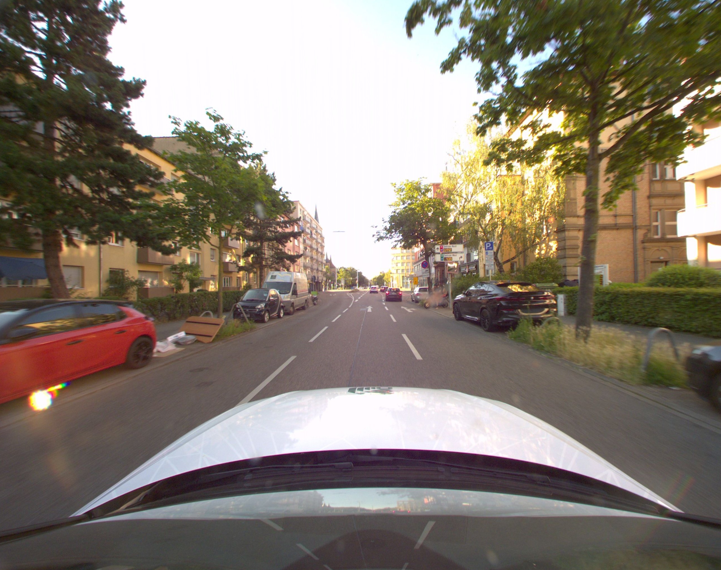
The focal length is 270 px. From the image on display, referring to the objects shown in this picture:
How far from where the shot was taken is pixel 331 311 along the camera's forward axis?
56.6 ft

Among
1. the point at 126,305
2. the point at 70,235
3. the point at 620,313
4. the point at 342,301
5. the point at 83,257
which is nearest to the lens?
the point at 126,305

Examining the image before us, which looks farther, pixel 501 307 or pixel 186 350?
pixel 501 307

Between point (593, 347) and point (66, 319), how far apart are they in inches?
399

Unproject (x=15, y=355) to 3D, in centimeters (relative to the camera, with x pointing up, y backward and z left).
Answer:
(-92, -370, 455)

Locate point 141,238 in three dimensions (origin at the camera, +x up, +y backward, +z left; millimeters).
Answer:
(1943, -11831, 9329)

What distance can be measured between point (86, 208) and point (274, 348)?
9442 millimetres

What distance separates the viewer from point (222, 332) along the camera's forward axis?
897 cm

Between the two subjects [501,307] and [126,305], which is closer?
[126,305]

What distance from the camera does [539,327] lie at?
6570mm

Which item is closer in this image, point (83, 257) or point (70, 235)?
point (70, 235)

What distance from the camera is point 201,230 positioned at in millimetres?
9344

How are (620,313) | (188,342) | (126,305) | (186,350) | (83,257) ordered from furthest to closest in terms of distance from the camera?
(83,257), (620,313), (188,342), (186,350), (126,305)

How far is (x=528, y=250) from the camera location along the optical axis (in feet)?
60.8

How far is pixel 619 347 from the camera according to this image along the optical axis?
5.19 m

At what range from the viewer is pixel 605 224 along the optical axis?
711 inches

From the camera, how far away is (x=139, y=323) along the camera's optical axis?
5.66 meters

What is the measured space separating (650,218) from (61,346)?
27.9 metres

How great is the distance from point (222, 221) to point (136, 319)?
414cm

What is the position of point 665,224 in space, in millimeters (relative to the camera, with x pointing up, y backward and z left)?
(3956, -17573, -20254)

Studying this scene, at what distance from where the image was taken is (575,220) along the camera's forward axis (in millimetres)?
17985

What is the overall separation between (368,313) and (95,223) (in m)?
11.8

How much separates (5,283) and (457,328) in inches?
786
